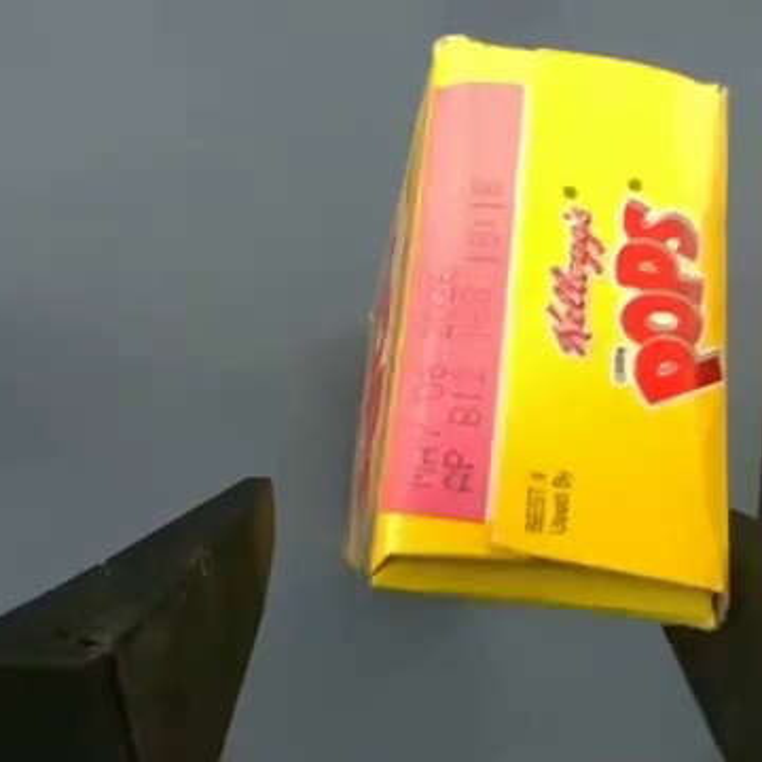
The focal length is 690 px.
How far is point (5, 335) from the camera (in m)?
0.192
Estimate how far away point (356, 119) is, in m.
0.230
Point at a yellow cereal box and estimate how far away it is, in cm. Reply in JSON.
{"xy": [542, 496], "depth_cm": 7.4}
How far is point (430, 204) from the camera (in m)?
0.082
